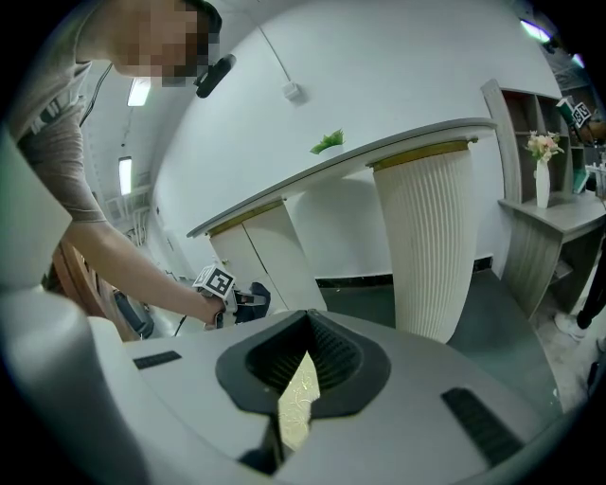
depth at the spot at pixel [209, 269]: 31.6 cm
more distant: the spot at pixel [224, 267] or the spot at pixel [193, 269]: the spot at pixel [193, 269]
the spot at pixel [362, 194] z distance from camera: 74.1 cm
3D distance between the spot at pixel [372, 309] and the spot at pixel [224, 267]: 82.9 cm
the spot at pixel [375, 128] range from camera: 56.2 cm
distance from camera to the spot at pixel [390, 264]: 83.2 cm
